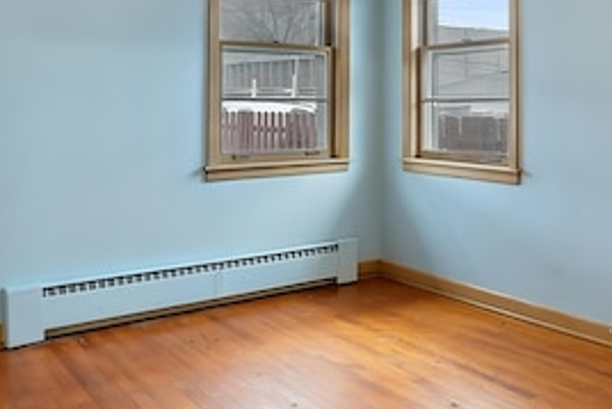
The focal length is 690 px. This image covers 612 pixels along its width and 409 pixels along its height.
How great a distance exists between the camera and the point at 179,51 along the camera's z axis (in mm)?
4114

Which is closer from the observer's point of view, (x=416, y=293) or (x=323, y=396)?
(x=323, y=396)

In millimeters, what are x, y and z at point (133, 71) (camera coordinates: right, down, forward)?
(-961, -765, 3993)

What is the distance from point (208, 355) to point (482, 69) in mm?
2232

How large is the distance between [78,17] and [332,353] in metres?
2.21

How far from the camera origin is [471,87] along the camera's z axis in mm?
4221

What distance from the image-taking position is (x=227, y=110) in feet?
14.3

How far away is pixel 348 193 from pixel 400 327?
1.22 metres

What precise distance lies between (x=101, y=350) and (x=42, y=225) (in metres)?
0.72

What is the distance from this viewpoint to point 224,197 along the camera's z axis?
172 inches

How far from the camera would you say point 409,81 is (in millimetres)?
4622

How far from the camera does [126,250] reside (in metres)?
4.12

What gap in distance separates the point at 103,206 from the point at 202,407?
4.78ft

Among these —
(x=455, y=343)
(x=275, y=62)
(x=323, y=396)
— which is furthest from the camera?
(x=275, y=62)

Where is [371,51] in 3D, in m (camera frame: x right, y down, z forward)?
(0.47, -1.09, 4.80)

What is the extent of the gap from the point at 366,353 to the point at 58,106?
2.05 m

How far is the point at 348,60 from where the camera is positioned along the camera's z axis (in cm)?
470

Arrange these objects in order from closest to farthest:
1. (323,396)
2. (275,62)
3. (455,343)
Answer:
1. (323,396)
2. (455,343)
3. (275,62)

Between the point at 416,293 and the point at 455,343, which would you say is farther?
the point at 416,293

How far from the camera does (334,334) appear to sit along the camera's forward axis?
3826mm

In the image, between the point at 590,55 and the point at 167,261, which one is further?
the point at 167,261

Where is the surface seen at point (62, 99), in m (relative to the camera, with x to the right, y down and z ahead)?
(-1.27, -0.58, 3.82)

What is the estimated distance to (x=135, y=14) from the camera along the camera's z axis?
3949 mm
